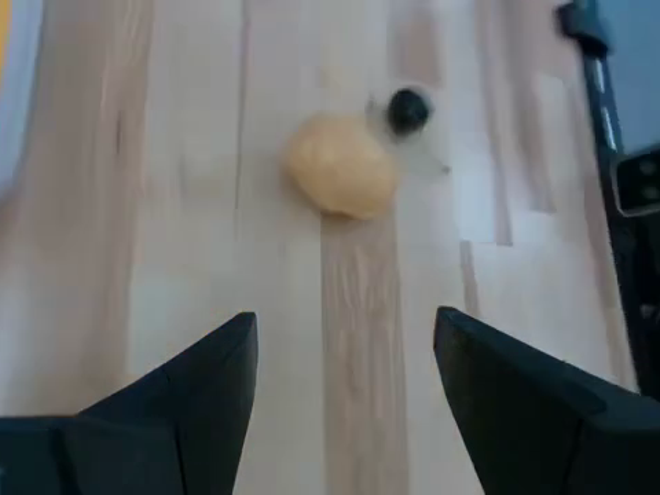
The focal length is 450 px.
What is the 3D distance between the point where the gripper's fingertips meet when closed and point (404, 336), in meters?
0.13

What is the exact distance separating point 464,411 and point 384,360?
13.7 cm

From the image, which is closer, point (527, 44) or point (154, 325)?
point (154, 325)

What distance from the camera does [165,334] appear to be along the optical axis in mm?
183

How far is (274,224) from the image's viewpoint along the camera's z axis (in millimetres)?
217

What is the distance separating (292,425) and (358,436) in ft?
0.11

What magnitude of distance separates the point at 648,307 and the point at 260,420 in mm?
291

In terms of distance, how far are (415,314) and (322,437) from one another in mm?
81

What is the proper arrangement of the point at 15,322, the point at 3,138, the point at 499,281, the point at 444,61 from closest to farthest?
the point at 3,138
the point at 15,322
the point at 499,281
the point at 444,61

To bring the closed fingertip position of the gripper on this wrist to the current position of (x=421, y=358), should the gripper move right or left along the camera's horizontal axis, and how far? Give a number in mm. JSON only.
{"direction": "right", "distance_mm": 44}

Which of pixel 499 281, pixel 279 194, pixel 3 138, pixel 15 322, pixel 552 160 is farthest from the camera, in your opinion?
pixel 552 160

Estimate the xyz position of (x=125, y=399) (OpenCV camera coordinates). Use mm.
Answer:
(-29, 22, 62)

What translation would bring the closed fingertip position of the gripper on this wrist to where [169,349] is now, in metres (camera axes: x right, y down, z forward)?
(-0.070, 0.023, 0.072)

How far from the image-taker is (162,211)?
194 millimetres

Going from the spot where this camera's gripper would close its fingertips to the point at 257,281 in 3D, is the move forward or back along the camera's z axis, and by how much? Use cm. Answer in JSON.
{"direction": "forward", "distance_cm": 9.7}

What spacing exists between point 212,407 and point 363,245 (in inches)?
6.80

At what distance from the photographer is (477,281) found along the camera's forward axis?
267 mm

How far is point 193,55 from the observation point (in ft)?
0.72

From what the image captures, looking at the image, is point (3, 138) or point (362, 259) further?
point (362, 259)

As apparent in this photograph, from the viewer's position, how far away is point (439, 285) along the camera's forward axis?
254 mm

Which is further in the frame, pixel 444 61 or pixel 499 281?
pixel 444 61

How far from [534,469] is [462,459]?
18.6 cm

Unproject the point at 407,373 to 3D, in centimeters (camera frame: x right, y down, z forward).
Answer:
(4.0, 6.5, 23.1)

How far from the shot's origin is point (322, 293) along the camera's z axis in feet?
0.72

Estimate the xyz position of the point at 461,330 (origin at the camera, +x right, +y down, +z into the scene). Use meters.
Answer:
(0.027, 0.017, 0.093)

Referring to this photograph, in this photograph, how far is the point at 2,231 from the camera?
0.16 meters

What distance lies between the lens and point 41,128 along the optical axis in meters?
0.18
